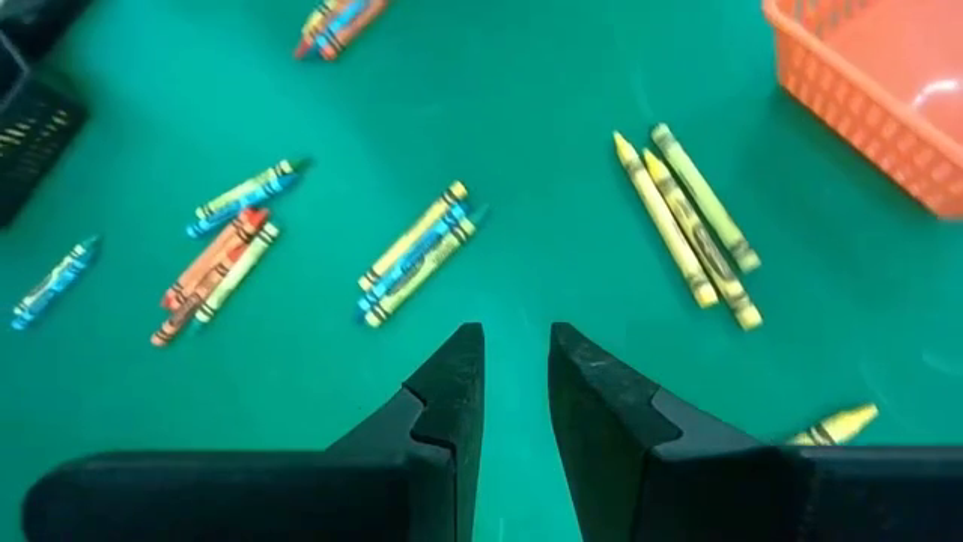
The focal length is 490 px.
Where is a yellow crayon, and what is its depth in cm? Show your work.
Location: (724, 225)
Endpoints: (656, 128), (753, 268)
Span in the image = √((753 − 656)² + (268 − 128)²) = 170 px
Real span ≈ 7.7 cm
Distance from the camera = focal length × real span ÷ span in the image = 490 × 7.7 ÷ 170 = 22.2 cm
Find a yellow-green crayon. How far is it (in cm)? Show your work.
Location: (730, 288)
Endpoints: (644, 150), (755, 327)
Span in the image = √((755 − 644)² + (327 − 150)²) = 209 px
Real span ≈ 9.3 cm
Distance from the camera = focal length × real span ÷ span in the image = 490 × 9.3 ÷ 209 = 21.8 cm
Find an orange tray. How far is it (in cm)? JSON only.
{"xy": [867, 51], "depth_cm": 21.0}
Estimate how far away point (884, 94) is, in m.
0.161
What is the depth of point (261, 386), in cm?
28.9
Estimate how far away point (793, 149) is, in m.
0.216
